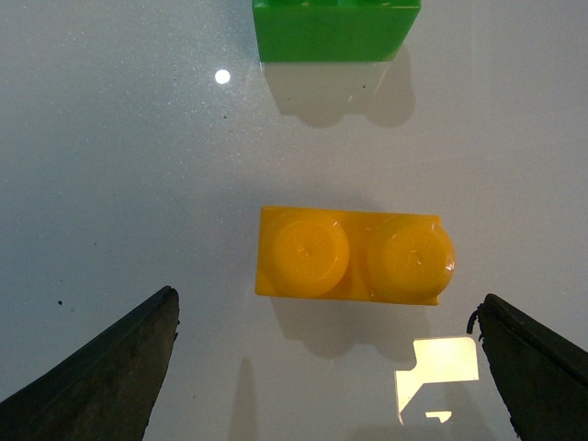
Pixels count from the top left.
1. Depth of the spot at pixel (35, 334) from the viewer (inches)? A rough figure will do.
6
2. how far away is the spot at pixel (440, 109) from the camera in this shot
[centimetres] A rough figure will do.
17
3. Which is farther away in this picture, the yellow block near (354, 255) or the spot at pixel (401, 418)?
spot at pixel (401, 418)
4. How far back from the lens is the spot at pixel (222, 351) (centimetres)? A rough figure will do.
16
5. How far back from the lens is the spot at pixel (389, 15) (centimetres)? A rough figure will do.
14
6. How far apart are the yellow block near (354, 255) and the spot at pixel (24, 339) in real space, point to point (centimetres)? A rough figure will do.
15
